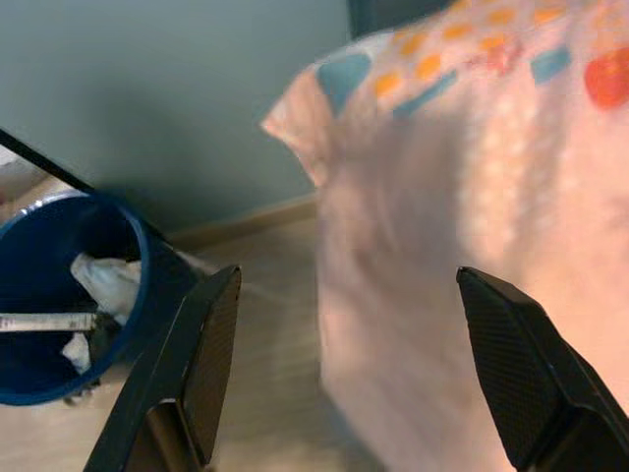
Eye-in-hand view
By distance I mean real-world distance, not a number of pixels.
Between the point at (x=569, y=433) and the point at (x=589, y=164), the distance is 13 cm.
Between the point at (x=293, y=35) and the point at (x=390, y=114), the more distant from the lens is the point at (x=293, y=35).
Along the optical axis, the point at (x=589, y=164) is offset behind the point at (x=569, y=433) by 10 cm.
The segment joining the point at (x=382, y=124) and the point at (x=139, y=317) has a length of 43 cm.
